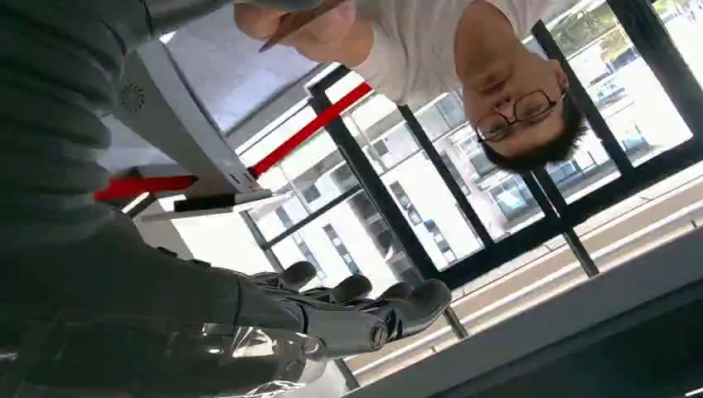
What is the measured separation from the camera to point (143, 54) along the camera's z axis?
119.7 cm

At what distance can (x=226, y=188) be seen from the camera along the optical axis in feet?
3.864

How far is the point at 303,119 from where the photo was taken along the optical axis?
3.647m

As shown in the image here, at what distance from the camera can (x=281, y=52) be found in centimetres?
253.4

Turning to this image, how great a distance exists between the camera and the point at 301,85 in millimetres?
3225

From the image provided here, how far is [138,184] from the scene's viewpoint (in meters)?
1.052

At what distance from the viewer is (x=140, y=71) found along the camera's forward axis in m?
1.171

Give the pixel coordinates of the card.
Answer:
(290, 26)
